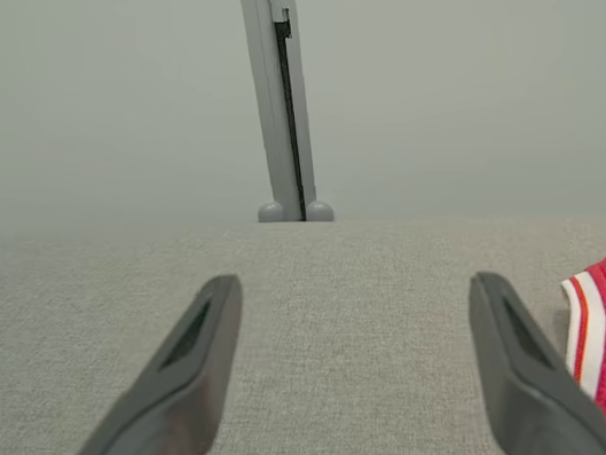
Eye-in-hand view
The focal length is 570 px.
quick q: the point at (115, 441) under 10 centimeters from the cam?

yes

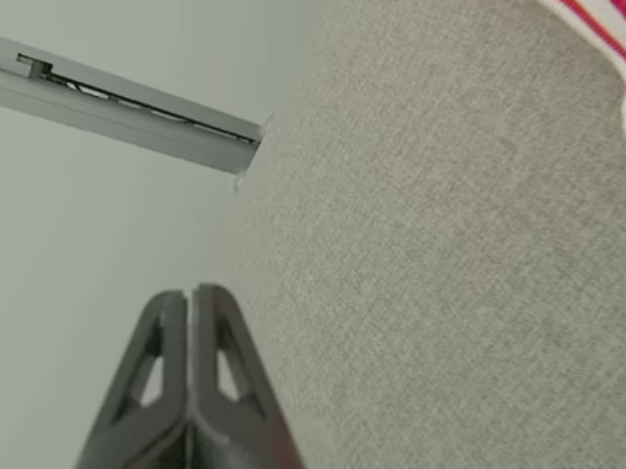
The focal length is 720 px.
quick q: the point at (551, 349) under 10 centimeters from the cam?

no

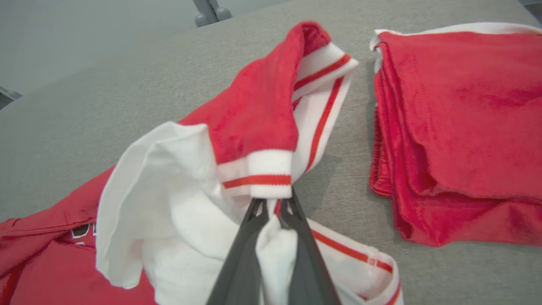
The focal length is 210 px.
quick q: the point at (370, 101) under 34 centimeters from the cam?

yes

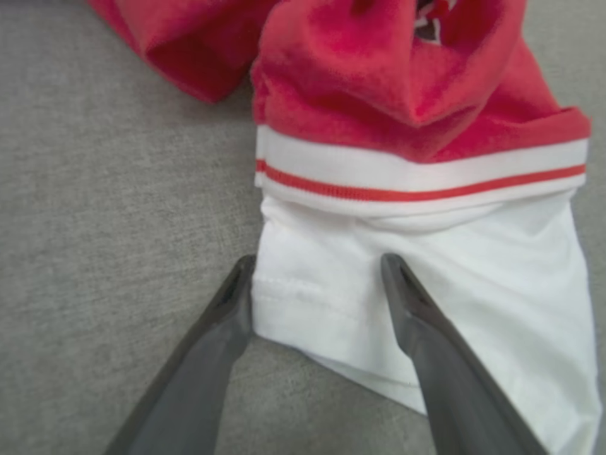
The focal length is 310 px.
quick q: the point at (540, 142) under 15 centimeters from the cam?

yes

